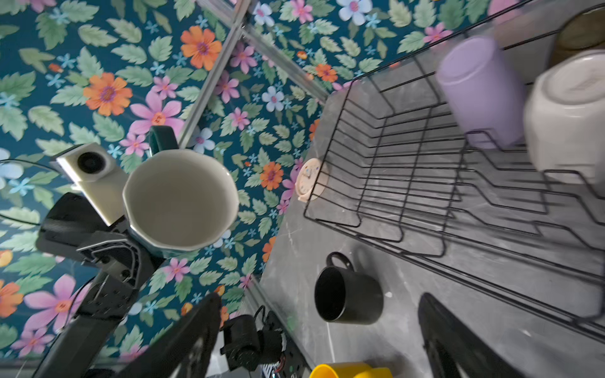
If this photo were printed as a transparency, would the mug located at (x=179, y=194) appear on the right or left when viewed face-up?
Left

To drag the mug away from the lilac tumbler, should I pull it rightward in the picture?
No

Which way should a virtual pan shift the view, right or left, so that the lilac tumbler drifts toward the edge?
Left

